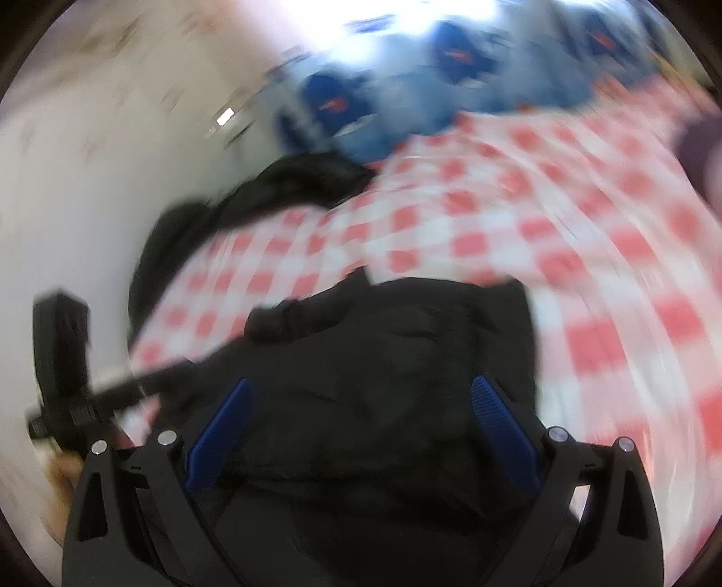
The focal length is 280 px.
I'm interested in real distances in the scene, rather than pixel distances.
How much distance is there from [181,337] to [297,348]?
13.91 inches

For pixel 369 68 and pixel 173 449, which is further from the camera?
pixel 369 68

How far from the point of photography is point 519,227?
1.135 feet

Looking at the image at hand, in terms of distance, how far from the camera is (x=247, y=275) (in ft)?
1.986

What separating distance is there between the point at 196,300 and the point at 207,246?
180 mm

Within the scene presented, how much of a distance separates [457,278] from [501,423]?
277 millimetres

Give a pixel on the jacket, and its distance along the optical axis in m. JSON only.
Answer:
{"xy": [397, 352], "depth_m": 0.293}

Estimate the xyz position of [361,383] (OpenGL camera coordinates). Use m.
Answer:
(0.001, -0.090, -0.285)

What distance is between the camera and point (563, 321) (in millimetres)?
218

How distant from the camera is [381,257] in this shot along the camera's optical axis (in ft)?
1.556

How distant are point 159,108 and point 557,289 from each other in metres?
1.484

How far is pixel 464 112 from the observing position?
555mm

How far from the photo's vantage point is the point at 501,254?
331mm

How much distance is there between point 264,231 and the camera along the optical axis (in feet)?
2.230

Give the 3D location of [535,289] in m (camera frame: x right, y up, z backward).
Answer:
(0.190, 0.009, -0.260)

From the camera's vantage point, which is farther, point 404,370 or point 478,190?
point 478,190

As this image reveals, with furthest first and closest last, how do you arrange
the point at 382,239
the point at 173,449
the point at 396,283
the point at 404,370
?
the point at 382,239, the point at 396,283, the point at 404,370, the point at 173,449

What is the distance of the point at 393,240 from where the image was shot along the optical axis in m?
0.487
